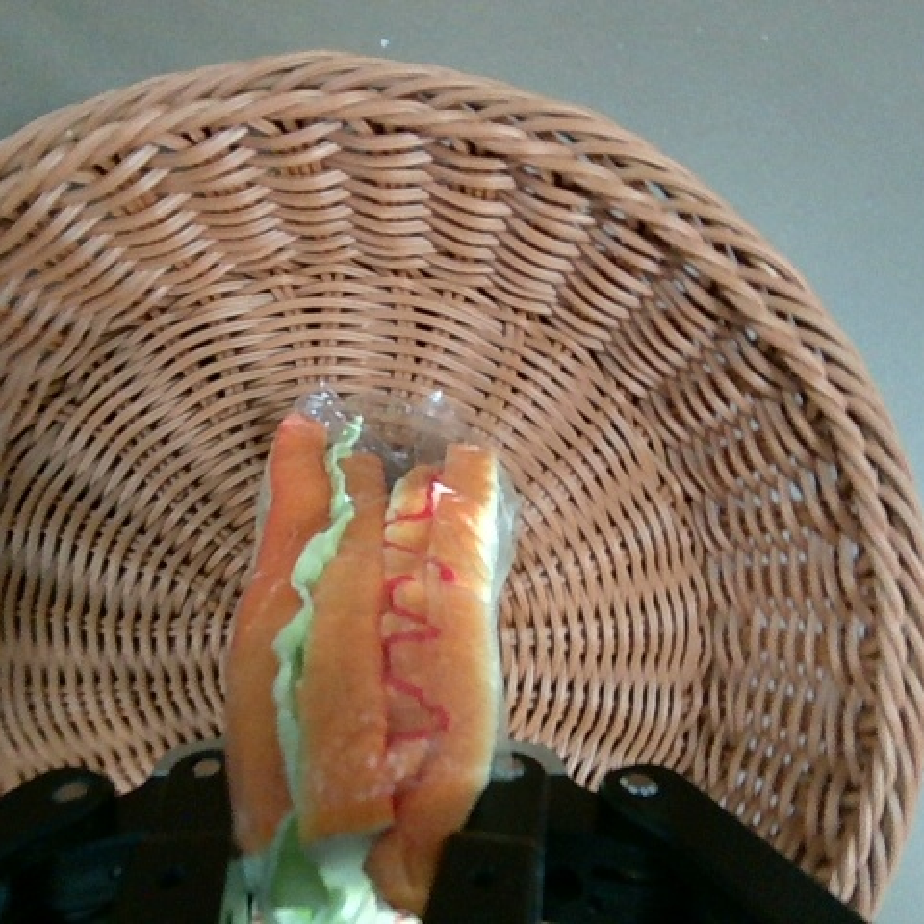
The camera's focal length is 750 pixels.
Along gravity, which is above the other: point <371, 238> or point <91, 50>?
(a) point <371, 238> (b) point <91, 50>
a
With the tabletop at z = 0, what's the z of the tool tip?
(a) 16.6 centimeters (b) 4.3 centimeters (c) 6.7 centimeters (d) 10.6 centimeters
c
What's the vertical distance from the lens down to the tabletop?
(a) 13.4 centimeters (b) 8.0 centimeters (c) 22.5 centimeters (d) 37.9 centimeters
c
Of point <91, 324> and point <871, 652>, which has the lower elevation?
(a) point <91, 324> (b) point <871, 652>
a
